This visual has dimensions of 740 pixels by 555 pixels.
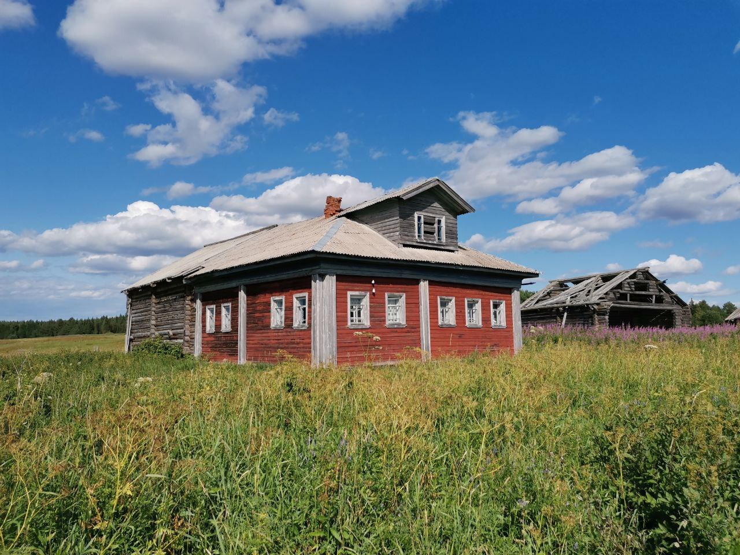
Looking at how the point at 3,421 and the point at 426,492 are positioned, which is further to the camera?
the point at 3,421

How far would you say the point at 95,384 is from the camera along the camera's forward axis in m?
8.38

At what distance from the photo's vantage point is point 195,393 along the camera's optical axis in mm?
5469

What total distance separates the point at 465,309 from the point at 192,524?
1729 centimetres

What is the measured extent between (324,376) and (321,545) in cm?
341

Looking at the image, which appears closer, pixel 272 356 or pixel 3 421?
pixel 3 421

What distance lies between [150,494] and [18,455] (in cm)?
108

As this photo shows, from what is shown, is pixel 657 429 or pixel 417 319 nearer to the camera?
pixel 657 429

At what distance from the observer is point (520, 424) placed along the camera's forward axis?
17.3 feet

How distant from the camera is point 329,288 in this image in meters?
15.5

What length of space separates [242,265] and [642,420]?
15280 mm

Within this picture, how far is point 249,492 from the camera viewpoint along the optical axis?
11.4 feet

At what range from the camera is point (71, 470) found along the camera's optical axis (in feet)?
11.2

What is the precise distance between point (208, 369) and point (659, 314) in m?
32.7

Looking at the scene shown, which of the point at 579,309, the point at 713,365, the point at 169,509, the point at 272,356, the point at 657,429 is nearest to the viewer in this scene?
the point at 169,509

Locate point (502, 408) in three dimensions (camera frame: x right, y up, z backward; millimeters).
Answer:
(1526, -1506, -5562)

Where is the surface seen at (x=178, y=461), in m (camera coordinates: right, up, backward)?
(-1.38, -1.33, -3.49)

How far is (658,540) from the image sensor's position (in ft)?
10.3

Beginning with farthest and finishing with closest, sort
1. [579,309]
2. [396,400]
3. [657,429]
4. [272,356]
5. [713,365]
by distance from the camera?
[579,309]
[272,356]
[713,365]
[396,400]
[657,429]

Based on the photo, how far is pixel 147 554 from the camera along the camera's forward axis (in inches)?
106

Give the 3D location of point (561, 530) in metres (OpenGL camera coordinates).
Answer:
(1.28, -1.69, -3.23)

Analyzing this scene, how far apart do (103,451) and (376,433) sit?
6.96 feet

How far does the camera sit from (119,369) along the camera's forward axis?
37.8 ft
